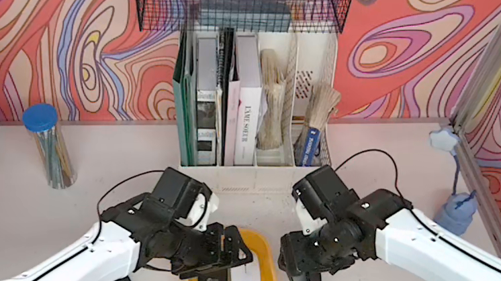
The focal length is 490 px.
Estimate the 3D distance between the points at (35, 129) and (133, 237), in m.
0.466
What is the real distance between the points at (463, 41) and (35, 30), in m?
0.946
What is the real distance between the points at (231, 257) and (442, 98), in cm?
79.9
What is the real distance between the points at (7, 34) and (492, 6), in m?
1.032
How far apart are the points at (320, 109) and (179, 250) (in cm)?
44.5
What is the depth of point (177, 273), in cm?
77.7
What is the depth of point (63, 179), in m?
1.084
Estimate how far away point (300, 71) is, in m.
1.145
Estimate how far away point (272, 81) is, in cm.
103.9
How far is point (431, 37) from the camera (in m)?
1.097
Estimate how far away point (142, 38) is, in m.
1.097
